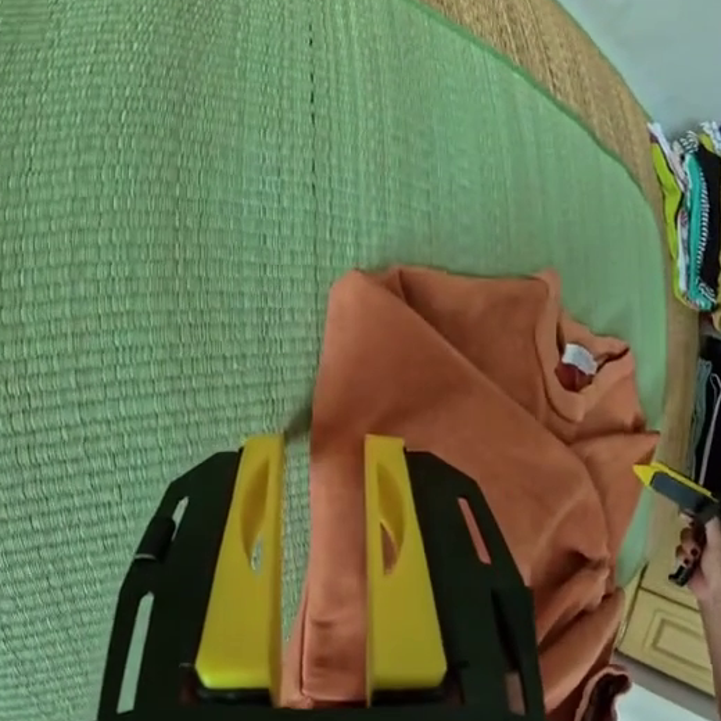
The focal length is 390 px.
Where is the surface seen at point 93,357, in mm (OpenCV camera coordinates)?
(-110, -7, 140)

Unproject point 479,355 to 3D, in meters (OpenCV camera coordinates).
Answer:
(0.076, -0.005, 0.250)

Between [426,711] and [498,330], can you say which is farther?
[498,330]

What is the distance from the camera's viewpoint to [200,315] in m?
0.166

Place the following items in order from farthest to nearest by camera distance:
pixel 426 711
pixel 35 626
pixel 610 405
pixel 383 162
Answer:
pixel 610 405 > pixel 383 162 > pixel 35 626 > pixel 426 711

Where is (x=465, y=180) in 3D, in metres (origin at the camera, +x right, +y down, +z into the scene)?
(0.073, -0.125, 0.259)

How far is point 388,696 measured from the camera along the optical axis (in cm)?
5.1

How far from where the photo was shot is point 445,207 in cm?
24.7

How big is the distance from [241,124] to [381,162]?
3.21 inches

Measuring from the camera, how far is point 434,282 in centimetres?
22.9

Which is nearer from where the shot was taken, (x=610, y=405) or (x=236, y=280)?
(x=236, y=280)

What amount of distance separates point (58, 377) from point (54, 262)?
48 mm

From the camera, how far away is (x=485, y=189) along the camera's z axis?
0.273 meters

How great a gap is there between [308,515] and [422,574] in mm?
125

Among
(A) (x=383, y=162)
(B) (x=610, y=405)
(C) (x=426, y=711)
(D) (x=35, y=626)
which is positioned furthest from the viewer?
(B) (x=610, y=405)

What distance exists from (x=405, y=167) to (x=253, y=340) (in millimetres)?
142

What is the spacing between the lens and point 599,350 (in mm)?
365

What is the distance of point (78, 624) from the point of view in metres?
0.124

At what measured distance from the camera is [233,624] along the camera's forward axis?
5.8 cm

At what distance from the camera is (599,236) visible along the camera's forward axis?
400mm

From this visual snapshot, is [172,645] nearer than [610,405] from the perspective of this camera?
Yes

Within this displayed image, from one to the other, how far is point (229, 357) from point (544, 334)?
0.233 meters

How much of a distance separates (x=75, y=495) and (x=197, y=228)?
0.425 ft
